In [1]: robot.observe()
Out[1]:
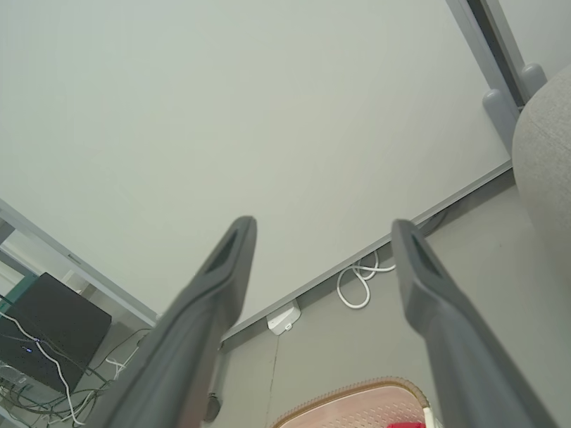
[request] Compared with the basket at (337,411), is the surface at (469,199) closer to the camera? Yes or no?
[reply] no
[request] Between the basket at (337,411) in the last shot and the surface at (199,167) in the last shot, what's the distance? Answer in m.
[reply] 0.524 metres
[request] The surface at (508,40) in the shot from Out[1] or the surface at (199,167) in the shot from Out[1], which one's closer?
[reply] the surface at (508,40) in the shot from Out[1]
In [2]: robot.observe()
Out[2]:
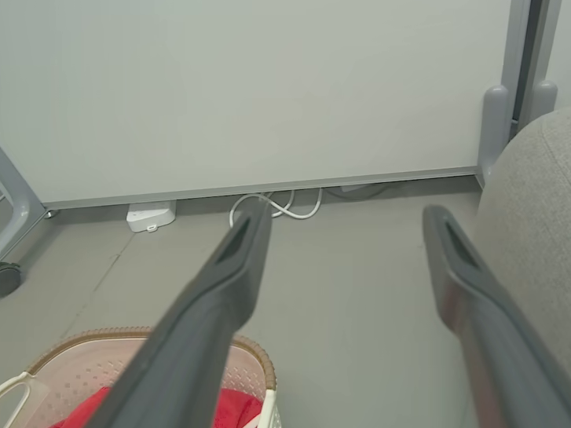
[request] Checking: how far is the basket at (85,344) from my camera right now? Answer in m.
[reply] 0.492 metres
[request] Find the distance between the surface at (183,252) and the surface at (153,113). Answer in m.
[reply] 0.272 metres
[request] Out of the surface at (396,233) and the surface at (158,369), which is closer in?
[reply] the surface at (158,369)
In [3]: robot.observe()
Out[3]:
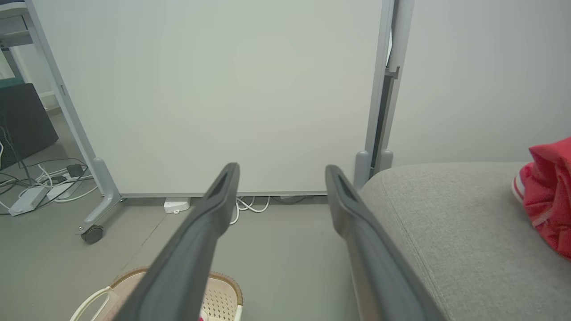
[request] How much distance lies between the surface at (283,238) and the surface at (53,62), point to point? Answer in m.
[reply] 0.911 metres
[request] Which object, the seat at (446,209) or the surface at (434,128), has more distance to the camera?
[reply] the surface at (434,128)
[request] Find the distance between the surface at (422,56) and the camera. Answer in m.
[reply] 0.581 metres
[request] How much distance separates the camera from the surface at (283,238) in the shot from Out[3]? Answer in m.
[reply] 0.726 metres
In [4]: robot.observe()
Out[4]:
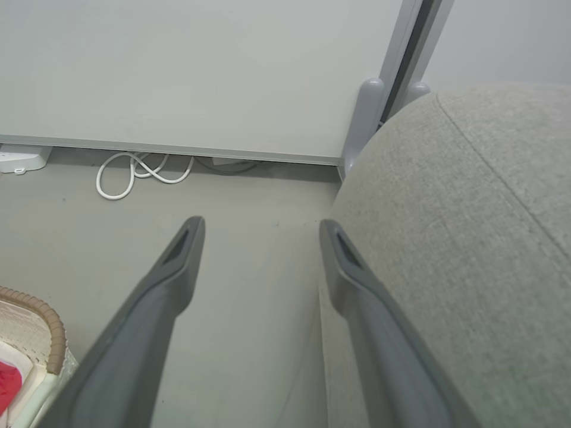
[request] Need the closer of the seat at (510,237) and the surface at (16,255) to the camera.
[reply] the seat at (510,237)
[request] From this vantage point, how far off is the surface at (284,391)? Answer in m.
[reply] 0.363 metres
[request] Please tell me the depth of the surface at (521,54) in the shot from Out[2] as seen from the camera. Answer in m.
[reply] 0.546 metres
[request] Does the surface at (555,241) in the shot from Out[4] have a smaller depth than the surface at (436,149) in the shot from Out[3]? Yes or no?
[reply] yes
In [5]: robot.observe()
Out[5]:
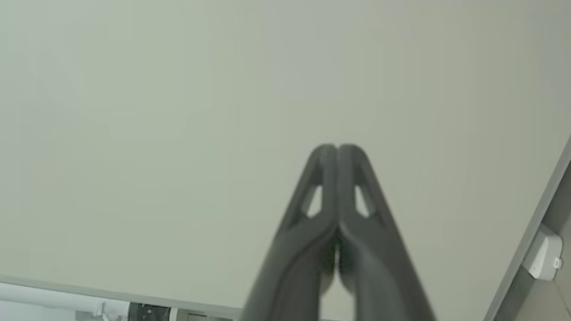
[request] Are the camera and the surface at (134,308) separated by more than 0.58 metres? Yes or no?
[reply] yes
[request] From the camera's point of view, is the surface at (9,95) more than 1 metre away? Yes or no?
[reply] no
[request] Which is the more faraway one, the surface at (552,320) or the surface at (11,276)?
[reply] the surface at (11,276)
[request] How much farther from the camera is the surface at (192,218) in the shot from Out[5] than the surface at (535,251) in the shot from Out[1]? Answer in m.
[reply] 0.290 metres
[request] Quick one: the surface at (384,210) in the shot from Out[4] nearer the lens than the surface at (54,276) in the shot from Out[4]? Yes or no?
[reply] yes
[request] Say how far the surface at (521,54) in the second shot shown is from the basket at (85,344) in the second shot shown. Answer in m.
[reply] 0.730 metres
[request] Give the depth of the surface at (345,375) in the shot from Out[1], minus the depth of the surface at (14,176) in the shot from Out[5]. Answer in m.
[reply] -0.159 metres
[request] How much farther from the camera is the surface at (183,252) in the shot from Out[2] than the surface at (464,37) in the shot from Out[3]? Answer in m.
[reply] 0.260 metres
